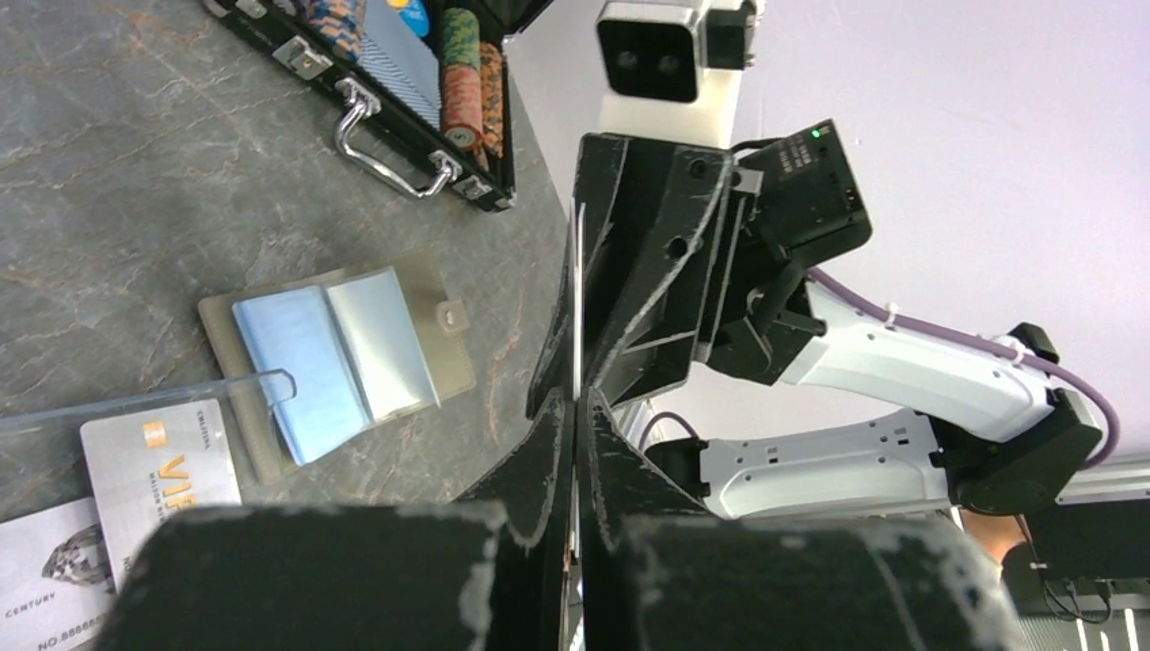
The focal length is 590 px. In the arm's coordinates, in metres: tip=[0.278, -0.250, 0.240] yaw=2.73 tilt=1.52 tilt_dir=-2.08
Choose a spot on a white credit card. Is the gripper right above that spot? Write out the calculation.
White credit card: at (162, 471)
Spot straight below the gripper: (120, 521)
Offset right in the picture ≈ 0.007 m
Offset up in the picture ≈ 0.023 m
Picture right, in the arm's axes = (cos(yaw), sin(yaw)) = (cos(2.73), sin(2.73)) = (-0.916, 0.400)
Picture up, in the arm's axes = (-sin(yaw), cos(yaw)) = (-0.400, -0.916)
Move = offset right × picture right + offset up × picture up = 0.007 × (-0.916, 0.400) + 0.023 × (-0.400, -0.916) = (-0.016, -0.018) m
New position = tip + move = (0.278, -0.250) + (-0.016, -0.018) = (0.262, -0.268) m
Distance to move = √((-0.016)² + (-0.018)²) = 0.024 m
Lined up (within 0.02 m)? 0.024 ≥ 0.02, so no
